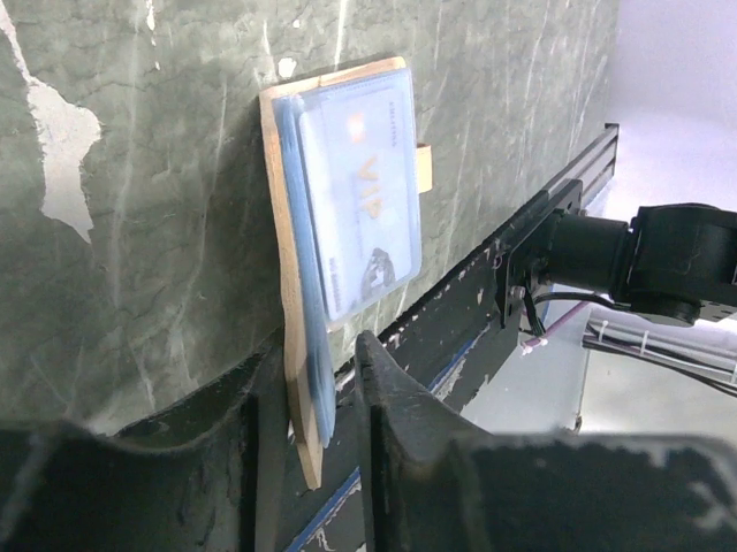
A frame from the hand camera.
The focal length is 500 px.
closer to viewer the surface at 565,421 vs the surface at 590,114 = the surface at 590,114
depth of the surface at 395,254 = 23 centimetres
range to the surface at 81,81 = 12 centimetres
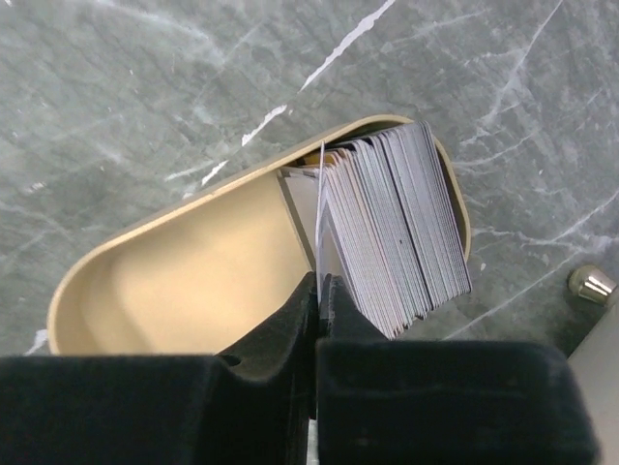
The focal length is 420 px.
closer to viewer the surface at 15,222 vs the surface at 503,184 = the surface at 15,222
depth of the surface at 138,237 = 21 centimetres
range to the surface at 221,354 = 8 centimetres
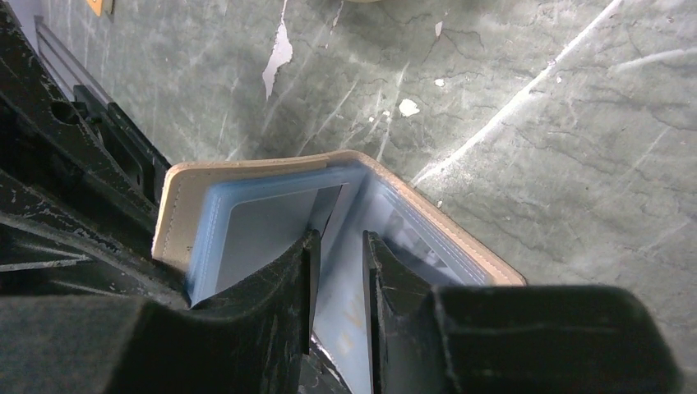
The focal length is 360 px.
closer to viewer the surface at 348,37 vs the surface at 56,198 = the surface at 56,198
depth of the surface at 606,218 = 10 centimetres
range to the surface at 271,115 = 19 centimetres
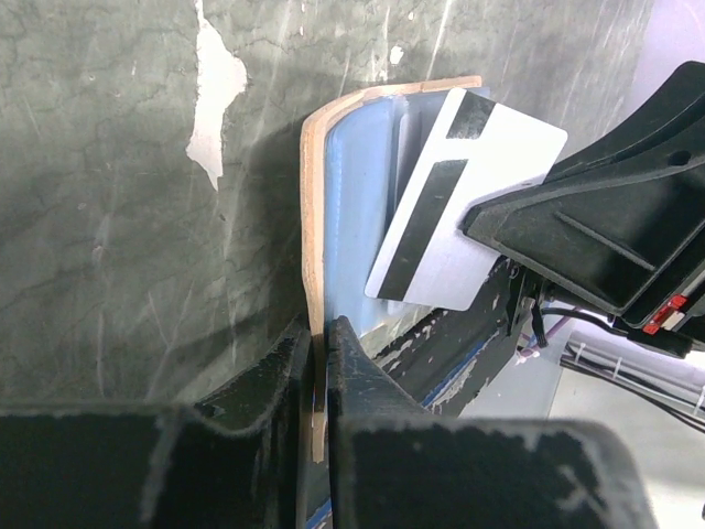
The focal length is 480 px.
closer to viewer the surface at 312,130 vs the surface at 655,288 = the surface at 312,130
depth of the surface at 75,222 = 10 centimetres
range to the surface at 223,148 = 12 centimetres
